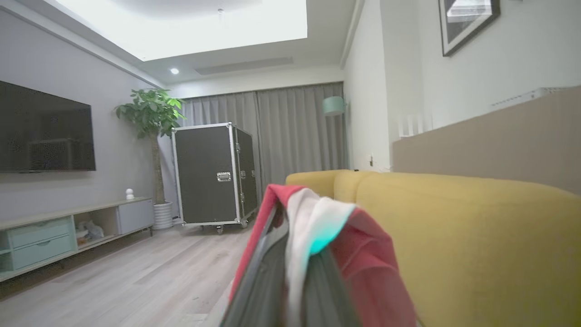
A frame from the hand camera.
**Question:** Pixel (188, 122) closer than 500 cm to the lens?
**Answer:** yes

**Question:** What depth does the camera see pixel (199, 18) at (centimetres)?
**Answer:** 225.7 cm

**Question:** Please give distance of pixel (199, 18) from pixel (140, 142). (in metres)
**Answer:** 1.803 m

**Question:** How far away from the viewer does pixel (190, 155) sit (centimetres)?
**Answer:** 255.2 cm

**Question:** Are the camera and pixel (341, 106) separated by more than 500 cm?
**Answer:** no

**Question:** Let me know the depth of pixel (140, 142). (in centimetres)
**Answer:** 306.2 cm

